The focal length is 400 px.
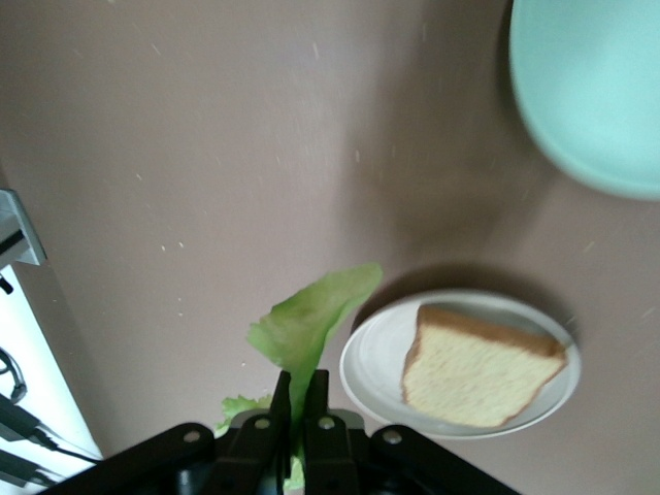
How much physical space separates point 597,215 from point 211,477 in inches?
10.97

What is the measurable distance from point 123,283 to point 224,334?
0.360 ft

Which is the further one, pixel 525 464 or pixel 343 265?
pixel 525 464

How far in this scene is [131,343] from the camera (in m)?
0.446

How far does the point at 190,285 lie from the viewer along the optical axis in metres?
0.372

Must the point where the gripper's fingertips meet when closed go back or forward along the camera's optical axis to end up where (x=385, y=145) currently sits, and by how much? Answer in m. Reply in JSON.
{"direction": "forward", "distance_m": 0.096}

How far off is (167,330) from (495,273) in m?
0.327

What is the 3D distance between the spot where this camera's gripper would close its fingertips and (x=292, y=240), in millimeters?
171

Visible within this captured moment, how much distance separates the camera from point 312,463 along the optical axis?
93mm

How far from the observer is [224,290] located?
368 mm

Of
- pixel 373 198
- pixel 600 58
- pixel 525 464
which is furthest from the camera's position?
pixel 525 464

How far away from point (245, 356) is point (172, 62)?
0.290m

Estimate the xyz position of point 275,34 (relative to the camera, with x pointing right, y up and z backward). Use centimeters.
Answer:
(-3.3, 12.5, -23.0)

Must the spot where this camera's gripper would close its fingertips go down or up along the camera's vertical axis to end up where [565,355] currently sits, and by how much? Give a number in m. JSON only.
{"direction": "down", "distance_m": 0.022}

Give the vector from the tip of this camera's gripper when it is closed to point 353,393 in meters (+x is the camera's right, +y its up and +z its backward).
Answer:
(0.031, -0.080, -0.221)

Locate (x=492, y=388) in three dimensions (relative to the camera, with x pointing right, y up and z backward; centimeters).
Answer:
(13.3, -11.6, -32.9)

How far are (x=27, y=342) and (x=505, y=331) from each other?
1.808 feet

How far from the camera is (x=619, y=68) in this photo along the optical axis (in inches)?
8.05

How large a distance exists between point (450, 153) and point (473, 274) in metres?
0.105

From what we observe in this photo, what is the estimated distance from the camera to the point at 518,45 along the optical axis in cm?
19.2

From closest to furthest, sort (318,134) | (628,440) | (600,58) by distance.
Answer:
(600,58), (318,134), (628,440)

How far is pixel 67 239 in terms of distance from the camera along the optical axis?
1.189 ft

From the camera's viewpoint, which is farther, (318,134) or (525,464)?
(525,464)

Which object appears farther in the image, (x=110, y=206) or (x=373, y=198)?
(x=110, y=206)

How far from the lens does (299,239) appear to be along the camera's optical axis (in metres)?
0.318

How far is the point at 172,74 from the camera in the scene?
0.835 ft

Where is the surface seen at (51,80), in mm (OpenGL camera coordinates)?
(-193, 115, -271)
